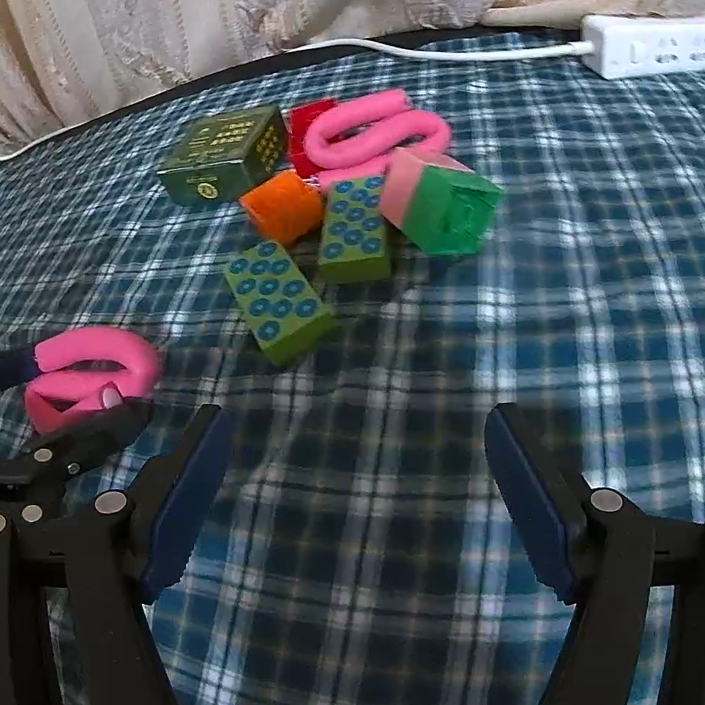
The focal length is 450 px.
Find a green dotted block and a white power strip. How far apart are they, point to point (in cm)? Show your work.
Green dotted block: pixel (283, 310), depth ≈ 18.0 cm
White power strip: pixel (629, 45), depth ≈ 25.2 cm
Gap in the image plane ≈ 29.5 cm
Depth gap = 25.2 − 18.0 = 7.2 cm
Total distance = √(gap in the image plane² + depth gap²) = √(29.5² + 7.2²) = 30.4 cm
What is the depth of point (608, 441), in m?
0.129
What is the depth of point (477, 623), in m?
0.103
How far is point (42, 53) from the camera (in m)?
0.406
